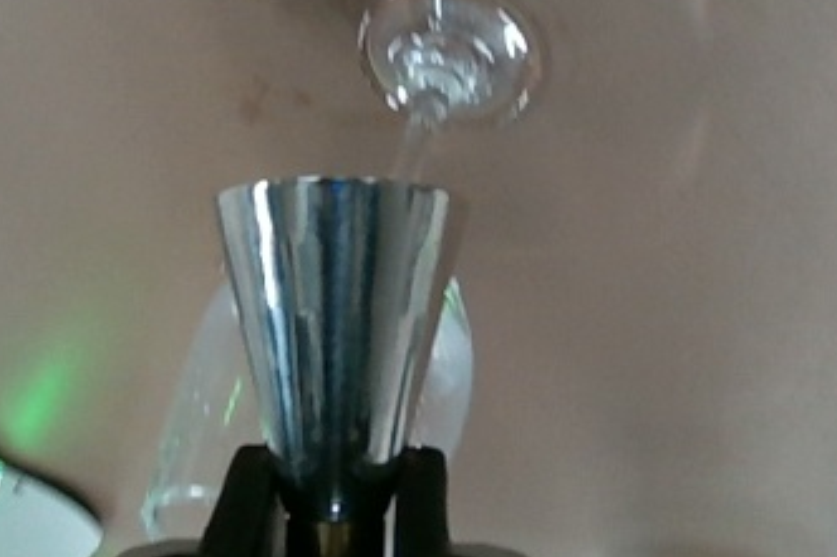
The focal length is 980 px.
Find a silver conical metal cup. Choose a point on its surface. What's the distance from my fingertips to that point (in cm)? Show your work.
Where the fingertips would meet: at (337, 544), depth ≈ 16.4 cm
Silver conical metal cup: at (336, 263), depth ≈ 14.5 cm
Forward = object depth - fingertip depth = 14.5 - 16.4 = -1.9 cm
Right of the fingertips ≈ 0.1 cm
Down from the fingertips ≈ -4.9 cm
Straight-line distance = √(forward² + right² + down²) = √((-1.9)² + 0.1² + (-4.9)²) = 5.3 cm
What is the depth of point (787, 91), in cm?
33.3
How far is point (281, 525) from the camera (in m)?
0.15
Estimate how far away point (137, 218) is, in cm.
49.1
